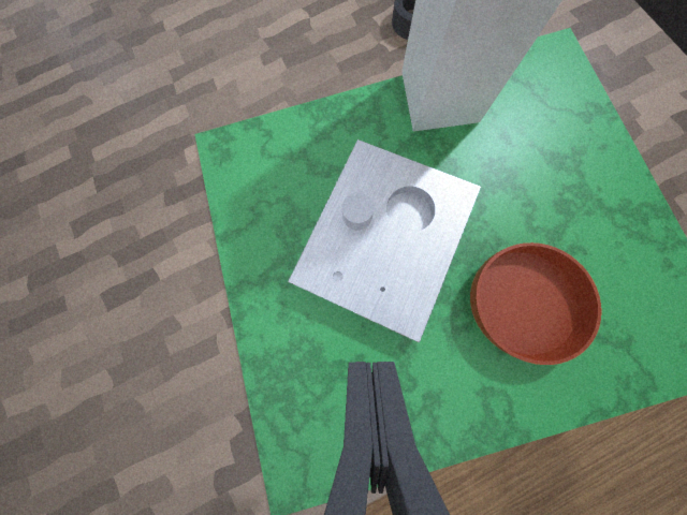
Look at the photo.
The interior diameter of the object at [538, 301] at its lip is 87 mm.
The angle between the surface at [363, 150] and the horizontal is 0 degrees.
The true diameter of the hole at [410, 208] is 41 mm.
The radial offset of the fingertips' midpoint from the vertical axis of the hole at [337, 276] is 58 mm.
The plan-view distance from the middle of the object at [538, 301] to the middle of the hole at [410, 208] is 120 mm.
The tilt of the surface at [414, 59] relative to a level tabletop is 90 degrees.
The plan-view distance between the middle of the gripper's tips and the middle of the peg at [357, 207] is 105 mm.
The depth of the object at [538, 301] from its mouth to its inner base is 16 mm.
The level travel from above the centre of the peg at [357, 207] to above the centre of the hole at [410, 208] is 45 mm.
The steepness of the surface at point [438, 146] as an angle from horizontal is 0 degrees.
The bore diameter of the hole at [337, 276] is 8 mm.
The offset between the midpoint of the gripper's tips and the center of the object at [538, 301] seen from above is 137 mm.
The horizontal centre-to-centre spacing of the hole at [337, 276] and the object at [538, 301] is 154 mm.
